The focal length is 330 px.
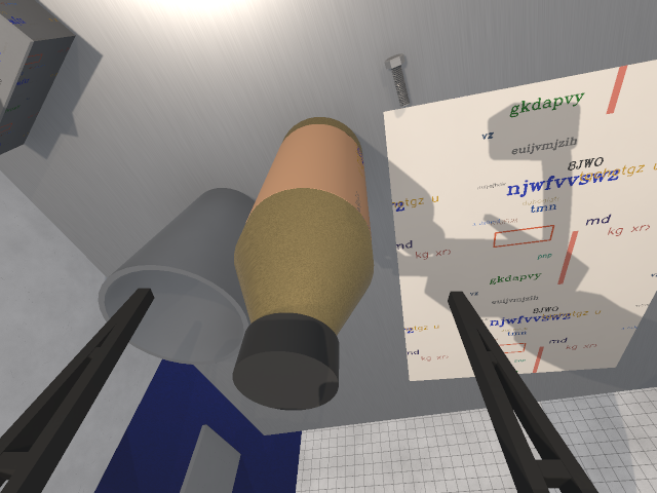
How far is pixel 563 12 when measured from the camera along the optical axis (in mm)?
170

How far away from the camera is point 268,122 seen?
0.210 metres

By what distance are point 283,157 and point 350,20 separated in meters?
0.084

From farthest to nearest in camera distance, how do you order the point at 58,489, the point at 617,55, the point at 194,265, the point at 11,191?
the point at 11,191
the point at 58,489
the point at 617,55
the point at 194,265

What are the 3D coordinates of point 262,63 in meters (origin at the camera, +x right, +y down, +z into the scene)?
(-0.038, -0.105, 0.190)

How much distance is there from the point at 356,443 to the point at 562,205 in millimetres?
508

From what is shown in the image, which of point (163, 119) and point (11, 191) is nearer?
point (163, 119)

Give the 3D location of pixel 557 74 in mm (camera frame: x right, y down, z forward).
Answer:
(129, -97, 187)

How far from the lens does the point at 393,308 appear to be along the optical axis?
0.306 m

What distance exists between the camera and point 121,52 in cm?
19.0

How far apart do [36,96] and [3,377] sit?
1.454 ft

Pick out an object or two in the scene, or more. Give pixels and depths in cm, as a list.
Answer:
- bolt (398, 77): 18.5 cm
- bottle (303, 266): 10.6 cm
- cup (182, 300): 22.1 cm

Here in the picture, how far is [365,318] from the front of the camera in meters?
0.316

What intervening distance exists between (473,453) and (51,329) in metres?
0.671

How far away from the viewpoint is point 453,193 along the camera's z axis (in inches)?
9.18

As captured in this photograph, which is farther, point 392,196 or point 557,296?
point 557,296

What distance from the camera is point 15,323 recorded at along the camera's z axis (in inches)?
18.46

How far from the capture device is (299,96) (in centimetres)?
19.9
